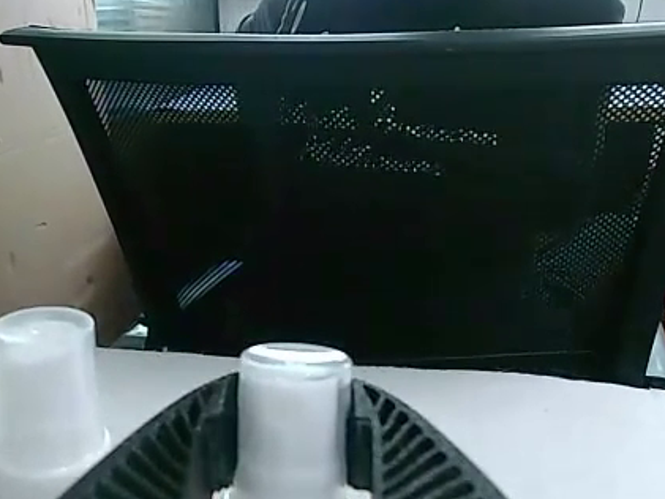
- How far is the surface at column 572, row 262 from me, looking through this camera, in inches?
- around 21 in
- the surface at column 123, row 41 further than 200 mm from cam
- yes
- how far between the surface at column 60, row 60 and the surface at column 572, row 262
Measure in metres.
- around 0.38 m
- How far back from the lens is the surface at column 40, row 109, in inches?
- around 48 in
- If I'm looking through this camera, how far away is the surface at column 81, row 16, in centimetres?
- around 134 cm
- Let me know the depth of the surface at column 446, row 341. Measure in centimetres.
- around 57 cm
